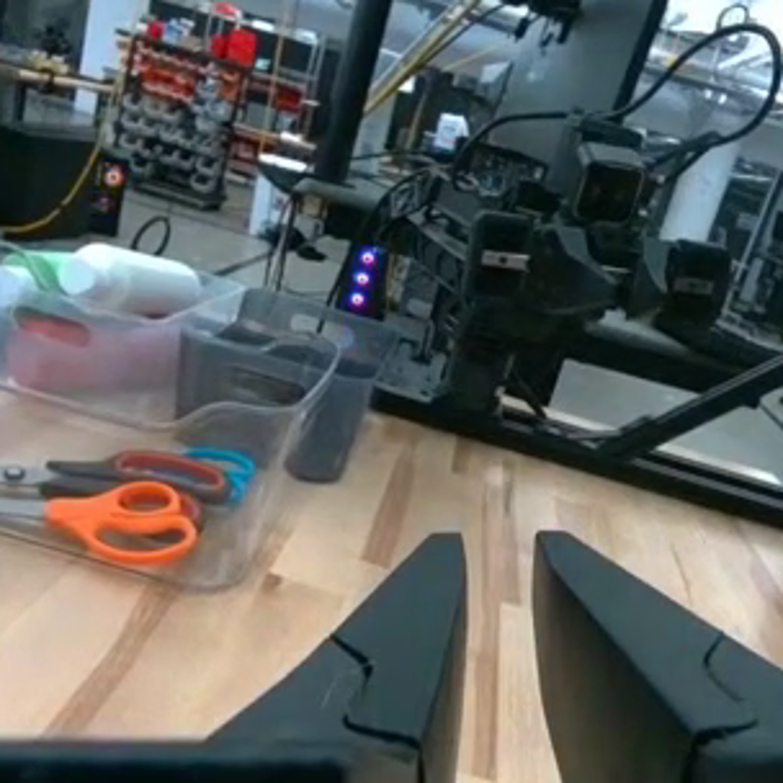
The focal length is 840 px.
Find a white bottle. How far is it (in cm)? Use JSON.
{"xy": [124, 282], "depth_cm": 59.2}
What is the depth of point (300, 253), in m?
1.16
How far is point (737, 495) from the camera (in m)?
0.75
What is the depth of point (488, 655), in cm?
43.7
